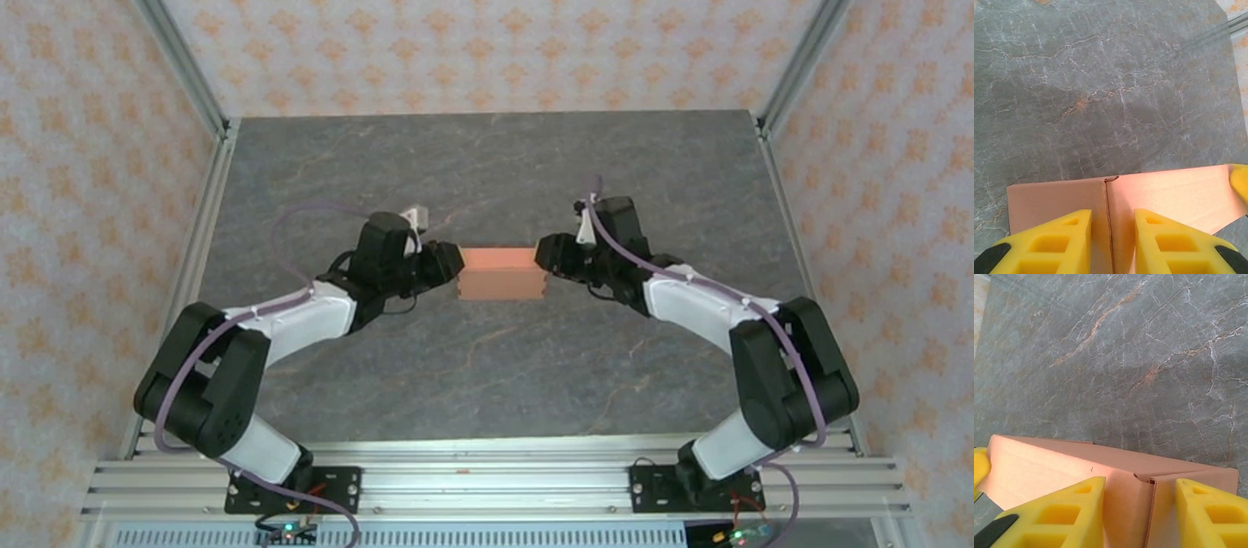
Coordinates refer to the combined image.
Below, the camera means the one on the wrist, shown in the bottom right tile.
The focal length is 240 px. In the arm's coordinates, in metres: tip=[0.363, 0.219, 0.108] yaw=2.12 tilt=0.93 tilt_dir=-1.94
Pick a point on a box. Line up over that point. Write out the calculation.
Box: at (1038, 463)
Where the gripper would land: (1144, 489)
Gap right in the picture: about -0.070 m
Gap up in the picture: about 0.009 m
Picture right, in the arm's axes = (cos(yaw), sin(yaw)) = (cos(2.12), sin(2.12)) = (-0.522, 0.853)
Picture up, in the arm's axes = (-sin(yaw), cos(yaw)) = (-0.853, -0.522)
Move = gap right * picture right + gap up * picture up = -0.070 * (-0.522, 0.853) + 0.009 * (-0.853, -0.522) = (0.029, -0.064) m
New position = tip + move = (0.363, 0.219) + (0.029, -0.064) = (0.392, 0.155) m
Length of the move = sqrt(0.029^2 + (-0.064)^2) = 0.070 m
Already lined up (within 0.02 m)? 0.070 >= 0.02, so no
